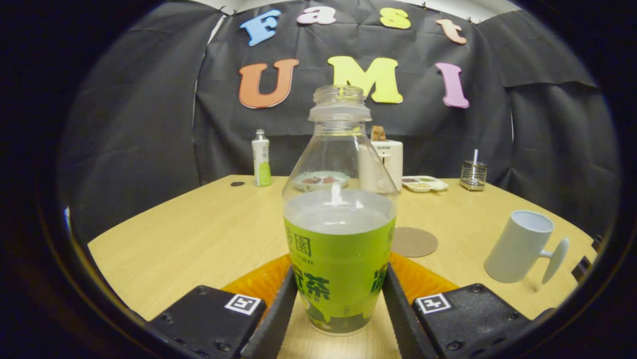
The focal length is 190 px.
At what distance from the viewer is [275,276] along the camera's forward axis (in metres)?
0.108

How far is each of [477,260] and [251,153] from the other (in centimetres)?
88.8

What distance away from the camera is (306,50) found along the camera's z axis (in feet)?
2.372

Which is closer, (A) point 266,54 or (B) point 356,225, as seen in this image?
(B) point 356,225

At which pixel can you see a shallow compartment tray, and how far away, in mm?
(423, 183), 558 mm

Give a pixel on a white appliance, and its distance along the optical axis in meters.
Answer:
[389, 162], 0.496 meters

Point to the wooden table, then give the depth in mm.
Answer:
(191,238), 259 mm

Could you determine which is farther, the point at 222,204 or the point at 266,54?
the point at 266,54

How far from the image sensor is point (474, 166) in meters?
0.485

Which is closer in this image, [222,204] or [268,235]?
[268,235]

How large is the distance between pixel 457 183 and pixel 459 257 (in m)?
0.549

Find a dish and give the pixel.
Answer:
(321,179)

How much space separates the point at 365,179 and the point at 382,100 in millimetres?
787

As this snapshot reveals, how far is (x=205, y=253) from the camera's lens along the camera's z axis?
0.225 metres

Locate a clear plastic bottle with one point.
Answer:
(338, 244)

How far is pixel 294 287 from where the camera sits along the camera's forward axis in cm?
10.7

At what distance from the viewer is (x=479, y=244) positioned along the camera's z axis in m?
0.211

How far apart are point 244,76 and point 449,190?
1.071 metres

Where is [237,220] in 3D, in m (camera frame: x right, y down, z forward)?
(-0.166, 0.095, 0.351)

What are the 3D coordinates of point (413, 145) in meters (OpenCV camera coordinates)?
(0.411, -0.170, 0.737)

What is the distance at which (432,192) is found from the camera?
515 millimetres

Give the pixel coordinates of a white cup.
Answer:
[518,247]

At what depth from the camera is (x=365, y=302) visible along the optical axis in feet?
0.320
